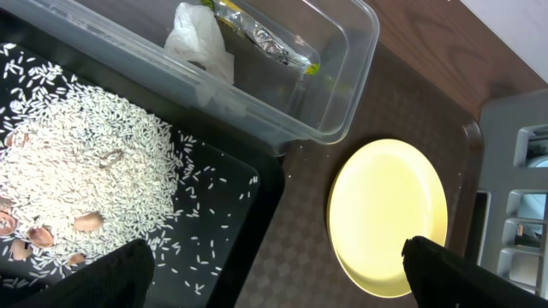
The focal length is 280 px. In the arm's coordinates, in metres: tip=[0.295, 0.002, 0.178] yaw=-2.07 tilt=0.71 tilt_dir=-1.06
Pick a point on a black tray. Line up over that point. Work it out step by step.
Black tray: at (221, 152)
Where the gripper would land: (194, 213)
Error right in the picture ~ 0.024 m
Error up in the picture ~ 0.059 m
Picture right, in the arm's axes = (cos(yaw), sin(yaw)) = (cos(-2.07), sin(-2.07)) = (-0.479, -0.878)
Picture up, in the arm's axes = (-sin(yaw), cos(yaw)) = (0.878, -0.479)
Move = error right * picture right + error up * picture up = 0.024 * (-0.479, -0.878) + 0.059 * (0.878, -0.479) = (0.040, -0.049) m
New position = tip + move = (0.295, 0.002) + (0.040, -0.049) = (0.335, -0.047) m
Length of the move = sqrt(0.040**2 + (-0.049)**2) = 0.063 m
Lined up before moving (within 0.02 m)? 0.063 >= 0.02, so no
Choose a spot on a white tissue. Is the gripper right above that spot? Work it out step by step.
White tissue: at (194, 44)
Where the gripper would land: (194, 213)
Error right in the picture ~ -0.010 m
Error up in the picture ~ 0.153 m
Picture right, in the arm's axes = (cos(yaw), sin(yaw)) = (cos(-2.07), sin(-2.07)) = (-0.479, -0.878)
Picture up, in the arm's axes = (-sin(yaw), cos(yaw)) = (0.878, -0.479)
Move = error right * picture right + error up * picture up = -0.010 * (-0.479, -0.878) + 0.153 * (0.878, -0.479) = (0.139, -0.065) m
New position = tip + move = (0.295, 0.002) + (0.139, -0.065) = (0.434, -0.063) m
Length of the move = sqrt(0.139**2 + (-0.065)**2) = 0.153 m
Lined up (within 0.02 m)? 0.153 >= 0.02, so no
